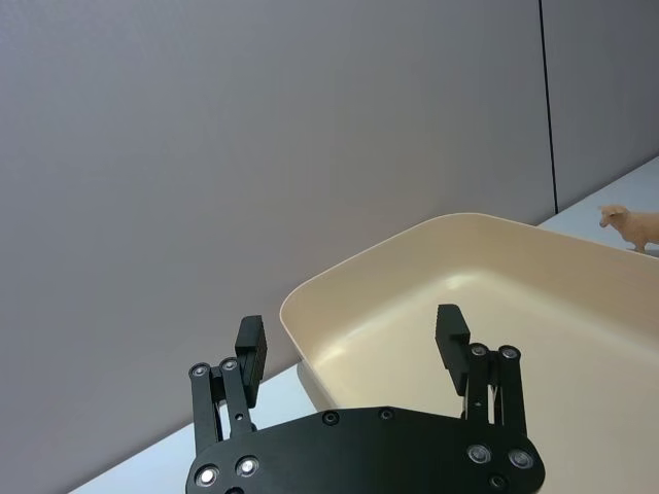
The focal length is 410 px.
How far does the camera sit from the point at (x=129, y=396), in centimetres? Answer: ~34.9 centimetres
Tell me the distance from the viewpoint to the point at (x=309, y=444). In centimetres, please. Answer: ~11.7 centimetres
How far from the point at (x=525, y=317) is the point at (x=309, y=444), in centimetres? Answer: ~32.3 centimetres
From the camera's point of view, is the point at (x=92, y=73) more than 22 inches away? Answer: no
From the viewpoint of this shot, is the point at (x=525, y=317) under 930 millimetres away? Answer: yes
